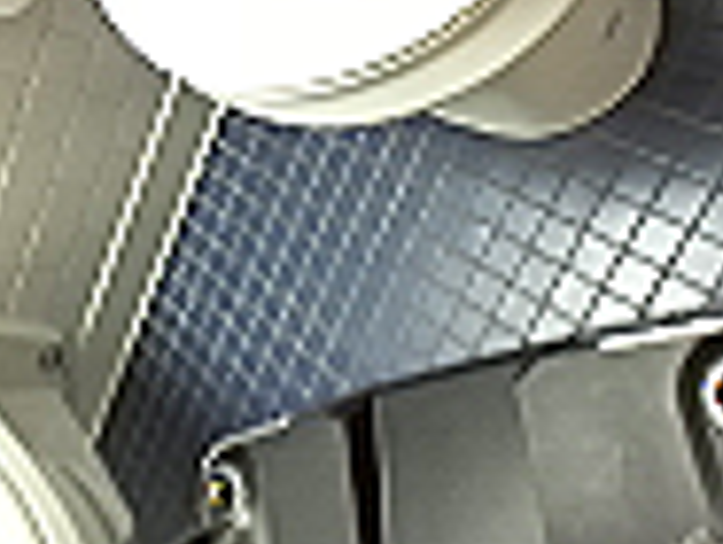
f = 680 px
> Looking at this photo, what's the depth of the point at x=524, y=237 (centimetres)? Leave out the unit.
87.0
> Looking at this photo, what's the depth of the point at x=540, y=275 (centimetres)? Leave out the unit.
85.5
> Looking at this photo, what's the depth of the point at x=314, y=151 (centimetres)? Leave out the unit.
109.3
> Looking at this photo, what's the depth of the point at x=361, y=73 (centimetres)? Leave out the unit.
47.8
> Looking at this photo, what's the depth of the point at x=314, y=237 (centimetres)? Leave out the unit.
108.6
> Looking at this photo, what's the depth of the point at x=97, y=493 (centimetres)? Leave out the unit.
111.6
